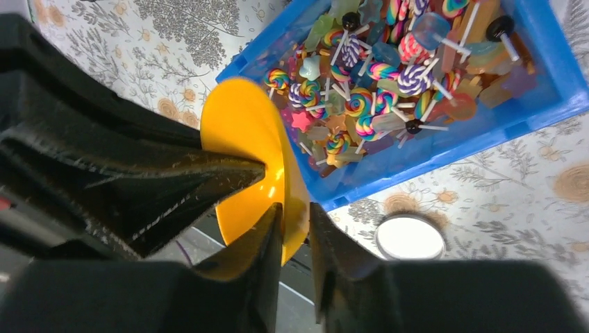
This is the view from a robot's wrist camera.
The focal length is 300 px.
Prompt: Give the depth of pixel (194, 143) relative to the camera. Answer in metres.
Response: About 0.146 m.

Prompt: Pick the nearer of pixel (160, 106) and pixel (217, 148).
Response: Pixel (217, 148).

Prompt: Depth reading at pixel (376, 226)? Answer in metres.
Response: About 0.401 m.

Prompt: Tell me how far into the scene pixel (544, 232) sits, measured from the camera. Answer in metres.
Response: About 0.316 m.

